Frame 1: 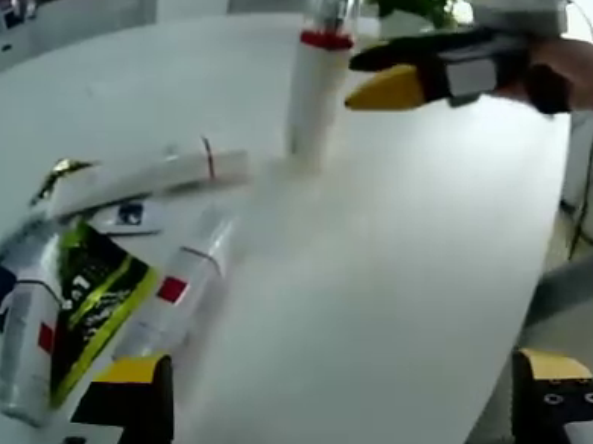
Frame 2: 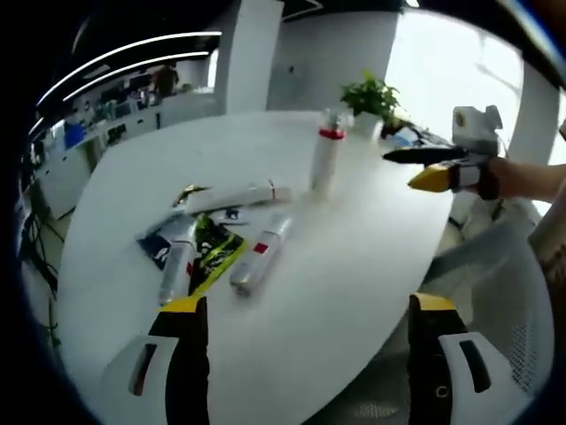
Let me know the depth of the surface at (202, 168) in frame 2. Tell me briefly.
The surface at (202, 168) in frame 2 sits about 15.6 in away.

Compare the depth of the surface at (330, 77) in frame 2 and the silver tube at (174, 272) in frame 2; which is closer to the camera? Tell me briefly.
Should be the silver tube at (174, 272) in frame 2.

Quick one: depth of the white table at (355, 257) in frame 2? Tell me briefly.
Estimated at 10.1 in.

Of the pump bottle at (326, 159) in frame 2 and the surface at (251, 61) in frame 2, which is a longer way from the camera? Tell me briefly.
The surface at (251, 61) in frame 2 is farther.

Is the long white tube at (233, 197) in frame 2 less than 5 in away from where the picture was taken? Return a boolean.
False

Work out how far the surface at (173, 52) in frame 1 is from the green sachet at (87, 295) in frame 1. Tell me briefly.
Estimated: 22.5 in.

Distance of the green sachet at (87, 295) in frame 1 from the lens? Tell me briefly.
It's 7.0 in away.

